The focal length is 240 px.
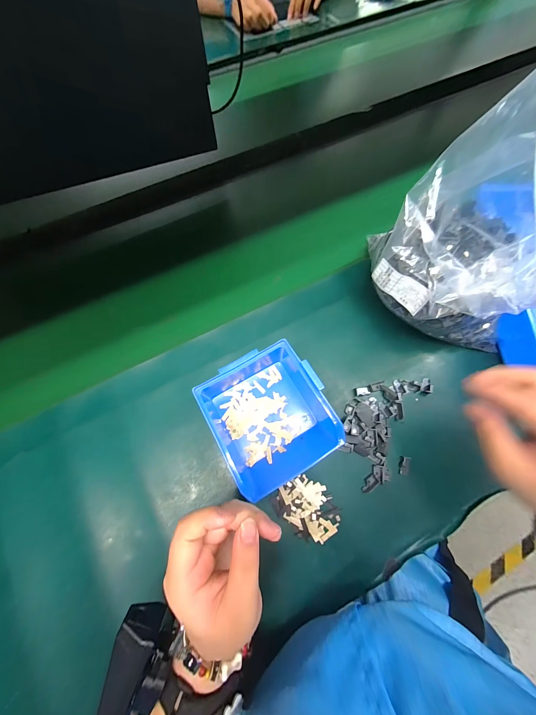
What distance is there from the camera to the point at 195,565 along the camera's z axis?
0.550ft

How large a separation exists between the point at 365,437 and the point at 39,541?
0.399m

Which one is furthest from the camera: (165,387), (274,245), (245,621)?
(274,245)

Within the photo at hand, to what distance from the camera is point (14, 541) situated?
0.920 ft

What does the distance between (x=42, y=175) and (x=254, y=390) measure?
17.58 inches

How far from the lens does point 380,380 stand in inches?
13.12

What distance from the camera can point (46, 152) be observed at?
0.361m

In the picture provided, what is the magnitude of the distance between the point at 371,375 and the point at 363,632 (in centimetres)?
24.7

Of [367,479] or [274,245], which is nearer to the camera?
[367,479]

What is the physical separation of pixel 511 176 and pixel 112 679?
0.590 metres

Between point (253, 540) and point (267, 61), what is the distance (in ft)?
3.129

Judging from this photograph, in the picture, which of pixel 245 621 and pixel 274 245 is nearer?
pixel 245 621

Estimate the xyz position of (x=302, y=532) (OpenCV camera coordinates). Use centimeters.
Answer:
(4.0, 19.9, 28.0)

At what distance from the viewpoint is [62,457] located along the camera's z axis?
0.304 m

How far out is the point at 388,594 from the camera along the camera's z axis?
273 mm

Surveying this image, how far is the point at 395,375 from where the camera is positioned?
0.338 metres

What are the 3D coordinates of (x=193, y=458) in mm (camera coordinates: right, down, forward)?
(-93, 127, 307)

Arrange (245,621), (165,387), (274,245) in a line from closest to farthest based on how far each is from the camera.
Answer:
1. (245,621)
2. (165,387)
3. (274,245)

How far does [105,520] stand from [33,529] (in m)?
0.082

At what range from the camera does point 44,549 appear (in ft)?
0.910

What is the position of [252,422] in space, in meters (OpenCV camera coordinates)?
(-0.021, 0.083, 0.314)

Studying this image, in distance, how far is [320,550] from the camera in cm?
27.4

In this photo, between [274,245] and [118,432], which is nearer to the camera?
[118,432]
